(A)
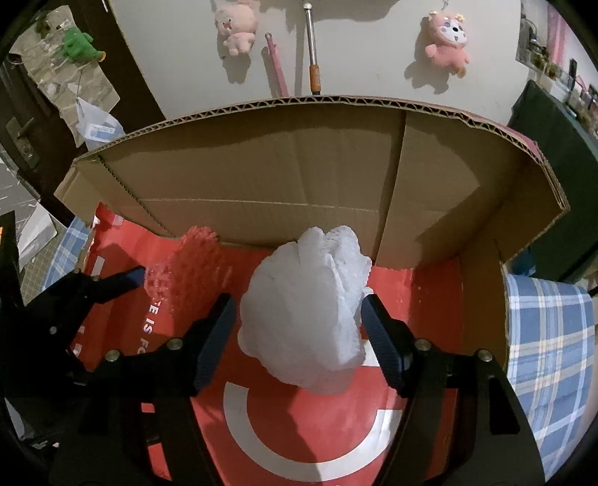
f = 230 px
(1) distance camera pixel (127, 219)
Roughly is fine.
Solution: roughly 215 millimetres
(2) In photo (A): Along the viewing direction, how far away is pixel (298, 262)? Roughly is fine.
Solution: roughly 116 millimetres
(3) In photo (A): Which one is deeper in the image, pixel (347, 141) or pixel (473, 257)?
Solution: pixel (473, 257)
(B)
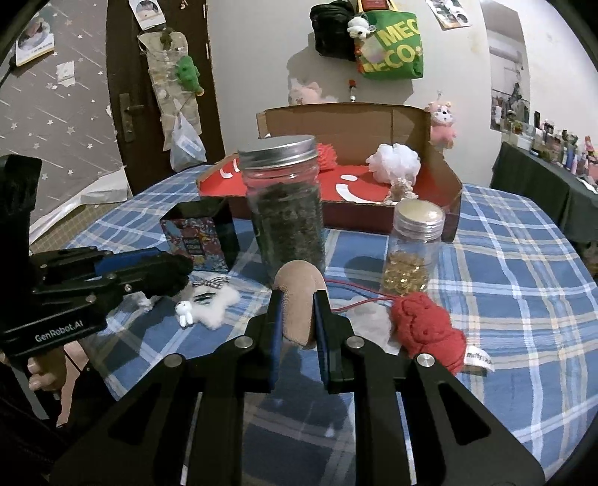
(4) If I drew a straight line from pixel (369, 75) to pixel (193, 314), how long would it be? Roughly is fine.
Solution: roughly 1168 millimetres
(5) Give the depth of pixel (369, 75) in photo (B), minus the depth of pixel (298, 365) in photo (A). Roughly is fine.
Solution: 749 millimetres
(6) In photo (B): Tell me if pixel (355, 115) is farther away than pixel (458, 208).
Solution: yes
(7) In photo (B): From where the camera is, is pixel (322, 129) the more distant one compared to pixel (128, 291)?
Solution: yes
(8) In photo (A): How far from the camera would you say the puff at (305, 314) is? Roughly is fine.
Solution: roughly 106 millimetres
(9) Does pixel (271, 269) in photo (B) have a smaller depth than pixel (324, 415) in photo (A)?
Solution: no
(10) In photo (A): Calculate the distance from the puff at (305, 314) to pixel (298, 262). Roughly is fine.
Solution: roughly 26 millimetres
